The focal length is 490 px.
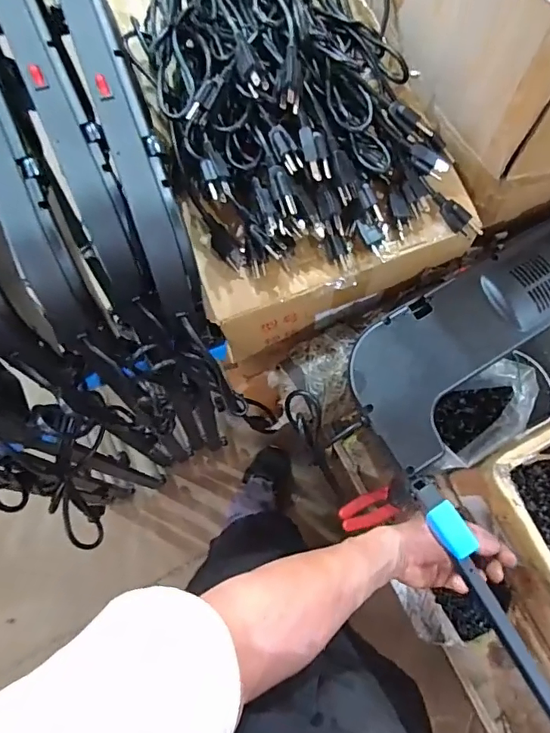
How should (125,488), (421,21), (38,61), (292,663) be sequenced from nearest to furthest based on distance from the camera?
(292,663) < (38,61) < (421,21) < (125,488)

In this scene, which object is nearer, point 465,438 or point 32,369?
point 32,369

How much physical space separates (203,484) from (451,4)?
1240mm

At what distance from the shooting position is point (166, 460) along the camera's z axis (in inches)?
51.93

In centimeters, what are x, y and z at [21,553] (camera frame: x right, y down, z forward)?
(-68.4, 51.1, 139.4)

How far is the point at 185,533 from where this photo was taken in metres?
1.434

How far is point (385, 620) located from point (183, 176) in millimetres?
1307

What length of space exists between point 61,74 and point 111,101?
2.85 inches

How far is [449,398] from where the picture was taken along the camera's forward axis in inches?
26.93

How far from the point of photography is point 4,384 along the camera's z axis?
0.544 meters

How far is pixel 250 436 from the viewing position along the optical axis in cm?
142.0

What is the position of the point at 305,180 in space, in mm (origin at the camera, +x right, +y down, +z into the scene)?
(34, -199, 521)

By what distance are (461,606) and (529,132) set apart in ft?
1.944

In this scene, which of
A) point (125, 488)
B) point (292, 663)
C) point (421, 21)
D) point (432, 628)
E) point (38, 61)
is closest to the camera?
point (292, 663)

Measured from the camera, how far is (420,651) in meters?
1.307

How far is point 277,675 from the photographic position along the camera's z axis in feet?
1.372

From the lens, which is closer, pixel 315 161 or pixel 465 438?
pixel 315 161

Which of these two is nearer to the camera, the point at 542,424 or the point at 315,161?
the point at 315,161

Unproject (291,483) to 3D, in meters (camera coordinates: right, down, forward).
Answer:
(0.053, 0.336, 1.397)

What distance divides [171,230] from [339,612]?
0.402 metres

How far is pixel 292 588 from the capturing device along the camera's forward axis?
0.435 metres

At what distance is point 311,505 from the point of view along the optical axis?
139.6 centimetres

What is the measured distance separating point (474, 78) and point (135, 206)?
37.8 centimetres
